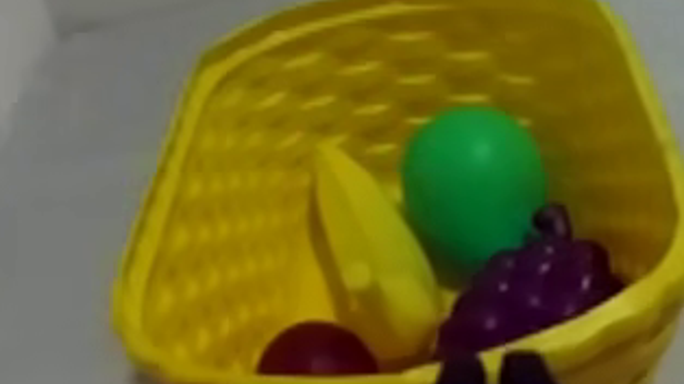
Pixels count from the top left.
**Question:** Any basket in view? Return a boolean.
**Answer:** True

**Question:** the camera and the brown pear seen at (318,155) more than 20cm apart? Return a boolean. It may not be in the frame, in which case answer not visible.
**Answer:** not visible

